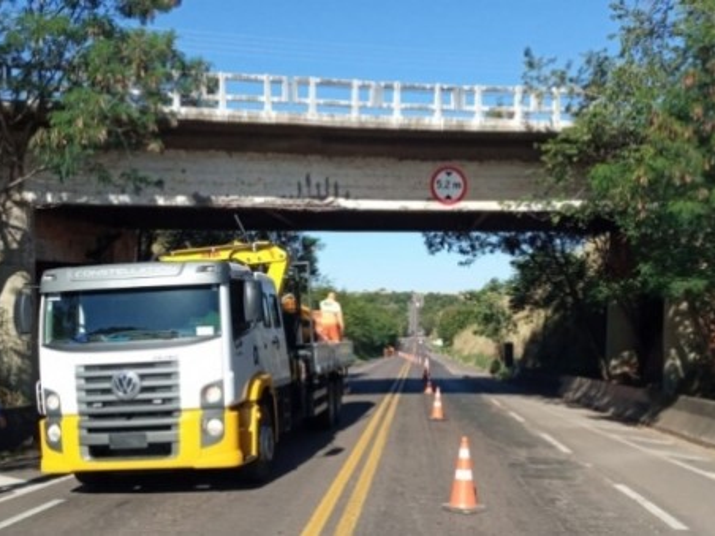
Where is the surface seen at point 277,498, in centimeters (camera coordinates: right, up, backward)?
(-89, -257, -1117)

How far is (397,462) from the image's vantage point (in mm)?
14656

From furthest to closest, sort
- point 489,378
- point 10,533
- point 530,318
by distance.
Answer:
1. point 489,378
2. point 530,318
3. point 10,533

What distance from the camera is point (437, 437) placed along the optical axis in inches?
743

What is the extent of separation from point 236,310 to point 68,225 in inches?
698

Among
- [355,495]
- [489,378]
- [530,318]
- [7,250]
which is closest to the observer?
[355,495]

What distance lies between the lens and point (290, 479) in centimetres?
1271

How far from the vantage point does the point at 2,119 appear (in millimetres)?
20743

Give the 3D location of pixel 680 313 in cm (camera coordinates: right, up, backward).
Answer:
(886, -126, -2764)

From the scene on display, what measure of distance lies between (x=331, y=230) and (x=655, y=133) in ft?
53.3

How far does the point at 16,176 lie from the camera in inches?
927

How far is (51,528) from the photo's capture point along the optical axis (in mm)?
9521

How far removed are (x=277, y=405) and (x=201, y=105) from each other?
11.8 metres

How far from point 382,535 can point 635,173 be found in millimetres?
11241

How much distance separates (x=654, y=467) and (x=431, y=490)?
15.7 feet

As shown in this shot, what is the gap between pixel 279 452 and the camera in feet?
51.6

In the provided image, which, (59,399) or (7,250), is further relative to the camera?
(7,250)

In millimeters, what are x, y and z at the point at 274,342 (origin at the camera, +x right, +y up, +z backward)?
(-1181, -1057, -14284)

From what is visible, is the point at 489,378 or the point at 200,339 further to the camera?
the point at 489,378

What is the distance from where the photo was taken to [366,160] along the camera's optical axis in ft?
84.5

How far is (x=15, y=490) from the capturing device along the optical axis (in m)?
12.3

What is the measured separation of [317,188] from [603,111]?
721cm

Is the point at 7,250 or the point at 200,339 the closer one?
the point at 200,339
